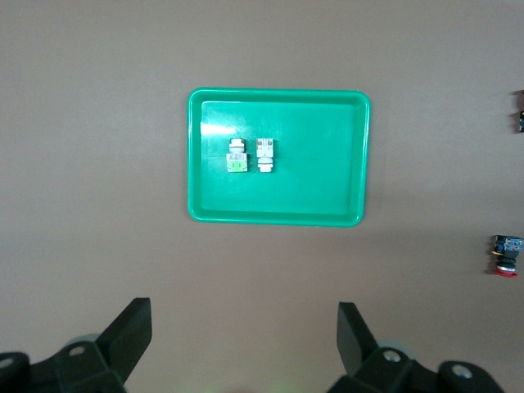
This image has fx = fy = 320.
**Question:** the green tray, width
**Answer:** It measures about 33.8 centimetres.

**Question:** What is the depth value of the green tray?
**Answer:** 62.5 centimetres.

